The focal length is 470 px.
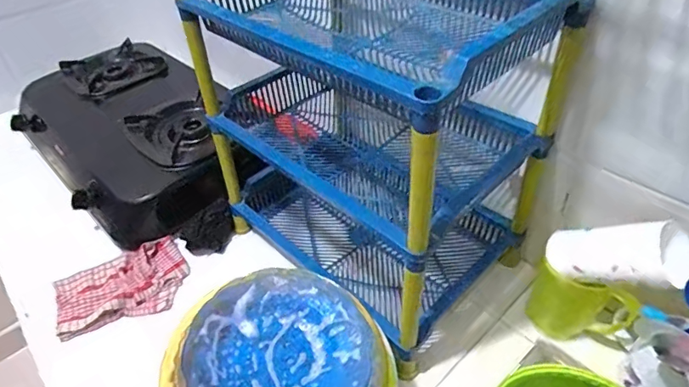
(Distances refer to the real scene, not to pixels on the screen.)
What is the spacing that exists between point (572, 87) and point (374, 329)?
36.0 centimetres

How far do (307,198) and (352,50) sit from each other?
1.192ft

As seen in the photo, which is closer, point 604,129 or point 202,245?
point 604,129

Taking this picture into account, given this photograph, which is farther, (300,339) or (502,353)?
(502,353)

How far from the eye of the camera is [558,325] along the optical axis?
646 mm

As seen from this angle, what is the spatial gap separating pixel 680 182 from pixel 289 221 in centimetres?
55.7

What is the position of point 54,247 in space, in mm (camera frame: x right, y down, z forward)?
(-739, 137, 1182)

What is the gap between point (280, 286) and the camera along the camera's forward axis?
546mm

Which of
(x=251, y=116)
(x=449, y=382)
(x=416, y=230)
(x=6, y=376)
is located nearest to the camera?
(x=416, y=230)

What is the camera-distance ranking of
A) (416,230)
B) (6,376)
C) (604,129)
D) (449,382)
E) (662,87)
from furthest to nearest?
(6,376) > (449,382) > (604,129) > (662,87) > (416,230)

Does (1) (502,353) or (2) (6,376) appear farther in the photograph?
(2) (6,376)

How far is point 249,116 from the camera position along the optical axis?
2.462ft

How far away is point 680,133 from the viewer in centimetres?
50.9

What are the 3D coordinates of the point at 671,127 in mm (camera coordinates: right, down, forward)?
(341, -70, 512)

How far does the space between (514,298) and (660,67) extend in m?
0.373

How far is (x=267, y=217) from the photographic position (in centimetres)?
83.3

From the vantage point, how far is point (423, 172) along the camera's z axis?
415 mm

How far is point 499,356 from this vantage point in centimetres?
66.7

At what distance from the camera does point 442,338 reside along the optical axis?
68.6cm

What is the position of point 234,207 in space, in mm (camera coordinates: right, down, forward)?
(-188, 23, 802)

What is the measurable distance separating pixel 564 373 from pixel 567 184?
24.1 cm

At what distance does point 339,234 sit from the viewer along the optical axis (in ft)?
2.675

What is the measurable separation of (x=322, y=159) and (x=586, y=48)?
35.5 centimetres
